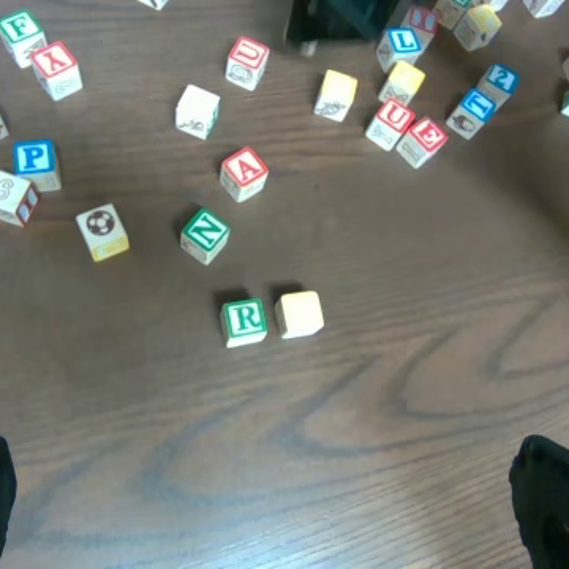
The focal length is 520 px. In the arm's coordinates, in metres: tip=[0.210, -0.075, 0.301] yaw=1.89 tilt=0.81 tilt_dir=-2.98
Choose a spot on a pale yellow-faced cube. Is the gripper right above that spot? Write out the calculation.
Pale yellow-faced cube: pixel (297, 307)
Spot straight below the gripper: (184, 466)
Error right in the image ≈ 0.081 m
Error up in the image ≈ 0.120 m
Image right, in the arm's axes = (cos(yaw), sin(yaw)) = (cos(1.89), sin(1.89)) = (-0.314, 0.949)
Image up, in the arm's axes = (-sin(yaw), cos(yaw)) = (-0.949, -0.314)
Move = error right × image right + error up × image up = 0.081 × (-0.314, 0.949) + 0.120 × (-0.949, -0.314) = (-0.139, 0.039) m
New position = tip + move = (0.210, -0.075) + (-0.139, 0.039) = (0.071, -0.036) m
Length of the move = √((-0.139)² + 0.039²) = 0.144 m
Lined up (within 0.02 m)? 0.144 ≥ 0.02, so no
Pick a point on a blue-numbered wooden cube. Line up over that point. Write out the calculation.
Blue-numbered wooden cube: pixel (35, 157)
Spot straight below the gripper: (184, 466)
Error right in the image ≈ -0.132 m
Error up in the image ≈ 0.228 m
Image right, in the arm's axes = (cos(yaw), sin(yaw)) = (cos(1.89), sin(1.89)) = (-0.314, 0.949)
Image up, in the arm's axes = (-sin(yaw), cos(yaw)) = (-0.949, -0.314)
Move = error right × image right + error up × image up = -0.132 × (-0.314, 0.949) + 0.228 × (-0.949, -0.314) = (-0.175, -0.197) m
New position = tip + move = (0.210, -0.075) + (-0.175, -0.197) = (0.035, -0.272) m
Length of the move = √((-0.175)² + (-0.197)²) = 0.264 m
Lined up before moving (within 0.02 m)? 0.264 ≥ 0.02, so no
